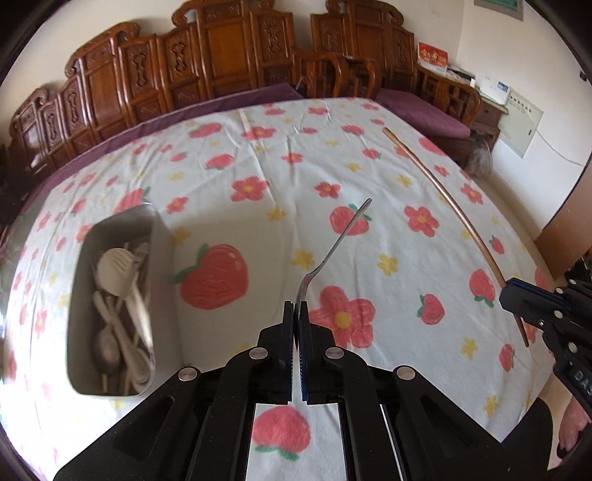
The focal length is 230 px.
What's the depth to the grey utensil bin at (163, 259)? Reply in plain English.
0.209 m.
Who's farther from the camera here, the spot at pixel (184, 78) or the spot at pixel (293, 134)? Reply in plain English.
The spot at pixel (184, 78), by depth.
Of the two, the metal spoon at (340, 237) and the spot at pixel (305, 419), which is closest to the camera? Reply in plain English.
The spot at pixel (305, 419) is closer to the camera.
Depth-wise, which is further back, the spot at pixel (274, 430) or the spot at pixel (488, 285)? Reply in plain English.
The spot at pixel (488, 285) is the farther one.
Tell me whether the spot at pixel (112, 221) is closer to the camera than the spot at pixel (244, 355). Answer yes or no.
No
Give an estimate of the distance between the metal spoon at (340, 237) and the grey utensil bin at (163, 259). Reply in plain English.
I get 0.198 m.
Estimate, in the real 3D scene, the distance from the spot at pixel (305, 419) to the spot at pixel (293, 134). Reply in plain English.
About 0.448 m, straight-line.
